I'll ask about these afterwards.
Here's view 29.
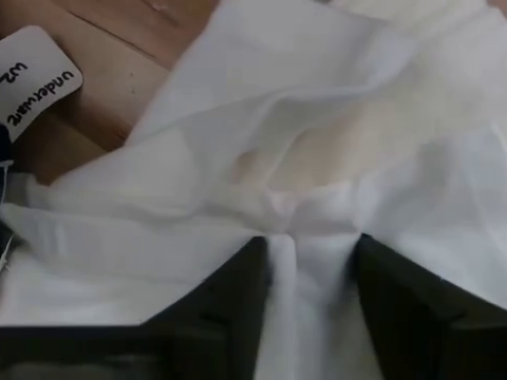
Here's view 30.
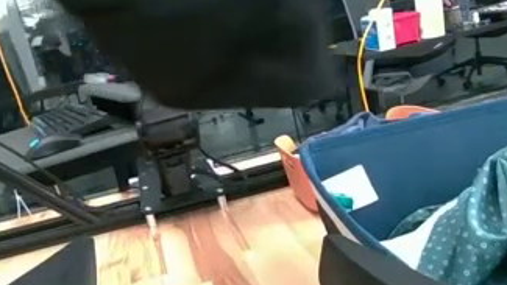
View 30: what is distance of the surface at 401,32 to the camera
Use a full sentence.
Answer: The depth at the surface at 401,32 is 263 centimeters.
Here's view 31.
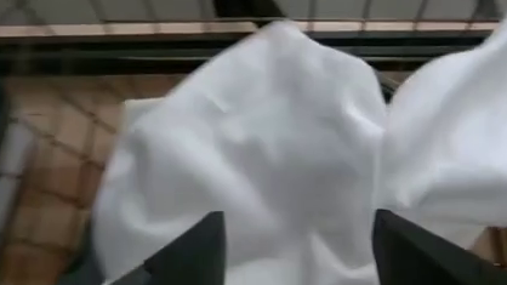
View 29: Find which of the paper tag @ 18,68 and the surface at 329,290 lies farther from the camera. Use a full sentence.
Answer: Of the paper tag @ 18,68 and the surface at 329,290, the one farther from the camera is the paper tag @ 18,68.
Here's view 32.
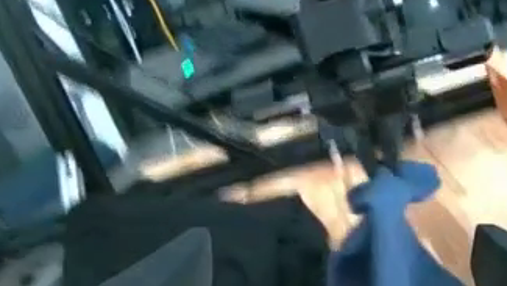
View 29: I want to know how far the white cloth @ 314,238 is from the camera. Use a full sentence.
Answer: From the lens, the white cloth @ 314,238 is about 11 centimeters away.
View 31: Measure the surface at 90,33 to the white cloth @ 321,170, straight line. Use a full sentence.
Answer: A straight line from the surface at 90,33 to the white cloth @ 321,170 would be 20 centimeters long.
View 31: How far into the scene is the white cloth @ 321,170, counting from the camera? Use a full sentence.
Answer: The depth at the white cloth @ 321,170 is 14 centimeters.
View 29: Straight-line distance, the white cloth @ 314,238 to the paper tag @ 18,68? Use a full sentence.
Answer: Taking depth into account, the white cloth @ 314,238 and the paper tag @ 18,68 are 15 centimeters apart.
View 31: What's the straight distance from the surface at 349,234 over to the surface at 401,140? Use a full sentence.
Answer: distance from the surface at 349,234 to the surface at 401,140 is roughly 4 centimeters
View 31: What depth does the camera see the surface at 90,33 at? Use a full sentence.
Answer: The surface at 90,33 sits 27 centimeters from the camera.
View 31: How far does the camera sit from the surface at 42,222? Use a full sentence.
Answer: From the lens, the surface at 42,222 is about 25 centimeters away.
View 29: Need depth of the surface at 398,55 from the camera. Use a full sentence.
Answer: Measured from the camera, the surface at 398,55 is 12 centimeters away.
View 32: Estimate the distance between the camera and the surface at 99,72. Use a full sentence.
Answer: From the lens, the surface at 99,72 is about 63 centimeters away.
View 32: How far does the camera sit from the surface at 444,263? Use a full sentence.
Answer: Relative to the camera, the surface at 444,263 sits at a depth of 40 centimeters.
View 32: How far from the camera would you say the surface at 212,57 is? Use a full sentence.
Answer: Seen from the camera, the surface at 212,57 lies at a depth of 109 centimeters.
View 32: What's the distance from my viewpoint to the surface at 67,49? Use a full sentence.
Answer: The surface at 67,49 sits 62 centimeters from the camera.
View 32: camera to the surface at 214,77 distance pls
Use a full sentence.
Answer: Along the camera's viewing axis, the surface at 214,77 is 102 centimeters out.
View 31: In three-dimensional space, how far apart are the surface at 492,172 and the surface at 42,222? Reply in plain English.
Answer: Straight-line distance, the surface at 492,172 to the surface at 42,222: 25 centimeters.
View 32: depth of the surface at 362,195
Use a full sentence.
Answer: Relative to the camera, the surface at 362,195 sits at a depth of 33 centimeters.
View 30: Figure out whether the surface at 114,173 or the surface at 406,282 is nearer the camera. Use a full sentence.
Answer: Weighing the surface at 406,282 against the surface at 114,173 for camera distance, the nearer is the surface at 406,282.
